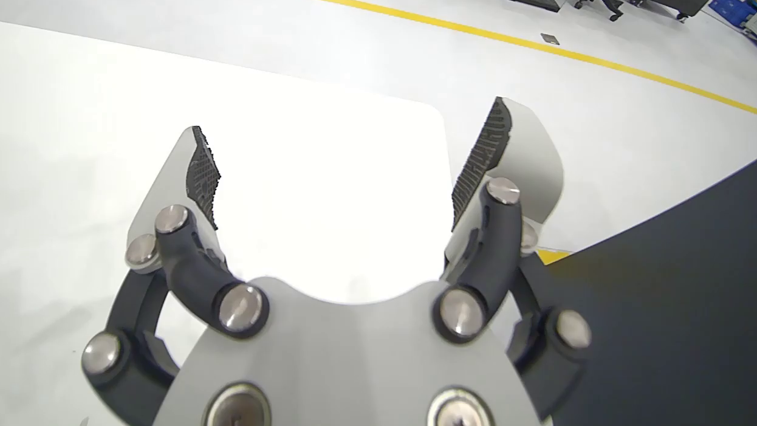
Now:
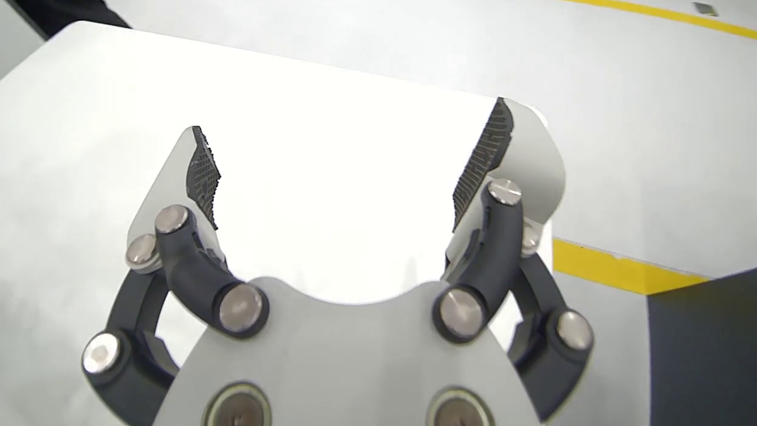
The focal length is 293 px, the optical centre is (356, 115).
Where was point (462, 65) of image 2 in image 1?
[363, 79]
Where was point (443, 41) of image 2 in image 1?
[346, 56]
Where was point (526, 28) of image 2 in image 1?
[417, 49]
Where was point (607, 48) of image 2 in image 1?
[479, 68]
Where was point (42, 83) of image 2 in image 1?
out of view
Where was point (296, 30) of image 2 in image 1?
[189, 38]
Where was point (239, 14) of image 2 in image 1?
[117, 17]
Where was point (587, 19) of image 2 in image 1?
[464, 43]
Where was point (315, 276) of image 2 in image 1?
hidden
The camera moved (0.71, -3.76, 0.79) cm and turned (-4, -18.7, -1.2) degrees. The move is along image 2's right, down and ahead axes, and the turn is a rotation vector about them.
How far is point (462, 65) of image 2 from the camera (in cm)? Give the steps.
Match in image 1: (363, 79)
Lens distortion: small
Corrected for the turn = (363, 79) rotated by (4, 18.7, 1.2) degrees = (465, 56)
Parallax in y = 56 − 65 = -9 px, too small to triangulate
Estimated depth ≈ 135.8 cm
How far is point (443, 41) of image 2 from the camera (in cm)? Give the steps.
Match in image 1: (346, 56)
Lens distortion: small
Corrected for the turn = (346, 56) rotated by (4, 18.7, 1.2) degrees = (446, 32)
Parallax in y = 32 − 41 = -9 px, too small to triangulate
Estimated depth ≈ 146.7 cm
